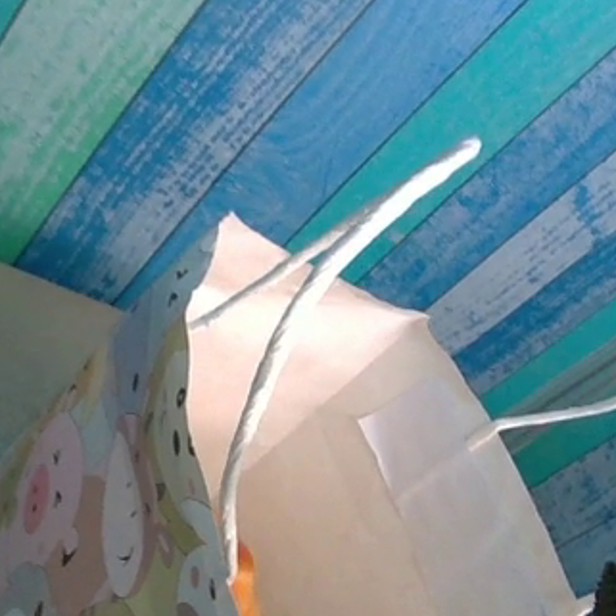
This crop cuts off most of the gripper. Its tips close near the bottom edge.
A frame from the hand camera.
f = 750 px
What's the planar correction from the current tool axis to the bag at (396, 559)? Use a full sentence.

The sideways and vertical offset from the gripper's axis to the bag at (396, 559) is 59 mm right and 139 mm down.

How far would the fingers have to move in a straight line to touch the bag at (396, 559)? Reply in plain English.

Straight-line range from the fingertips to the bag at (396, 559): 220 mm.

